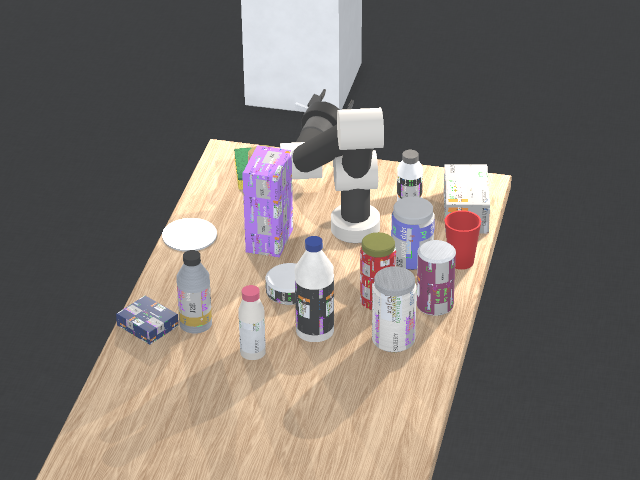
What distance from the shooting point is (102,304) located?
14.915 feet

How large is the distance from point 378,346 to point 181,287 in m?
0.35

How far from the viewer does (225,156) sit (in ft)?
12.37

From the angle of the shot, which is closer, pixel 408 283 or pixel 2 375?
pixel 408 283

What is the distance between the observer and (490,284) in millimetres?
4595

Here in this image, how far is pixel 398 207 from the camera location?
11.227 ft

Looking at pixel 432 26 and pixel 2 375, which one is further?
pixel 432 26

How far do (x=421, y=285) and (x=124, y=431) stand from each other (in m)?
0.59

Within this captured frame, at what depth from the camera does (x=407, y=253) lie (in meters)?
3.44

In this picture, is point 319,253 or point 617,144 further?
point 617,144

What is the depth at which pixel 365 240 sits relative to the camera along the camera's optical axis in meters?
3.31

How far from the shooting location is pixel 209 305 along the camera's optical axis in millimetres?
3307

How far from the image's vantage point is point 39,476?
9.950ft

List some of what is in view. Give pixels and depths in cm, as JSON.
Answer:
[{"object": "jar", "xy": [411, 229], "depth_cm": 340.4}, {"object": "can", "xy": [435, 277], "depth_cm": 330.1}]

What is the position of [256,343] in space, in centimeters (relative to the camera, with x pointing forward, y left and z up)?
(324.1, 10.8, -17.5)

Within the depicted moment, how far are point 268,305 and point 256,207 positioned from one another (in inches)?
7.33

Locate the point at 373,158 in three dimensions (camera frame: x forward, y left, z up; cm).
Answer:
(346.0, -9.7, 14.7)

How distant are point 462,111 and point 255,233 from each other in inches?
72.78
